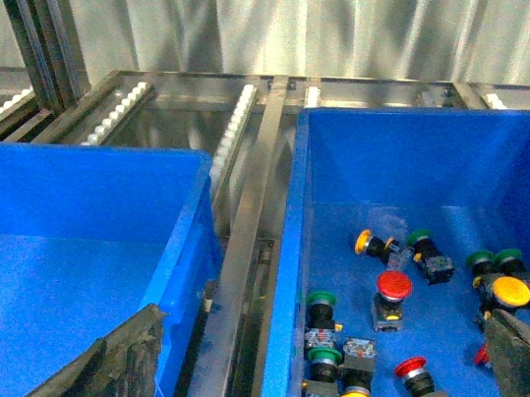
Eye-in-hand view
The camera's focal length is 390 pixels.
I need to line up with the red button at pixel (393, 283). How far sideways?

Right: 12.6 centimeters

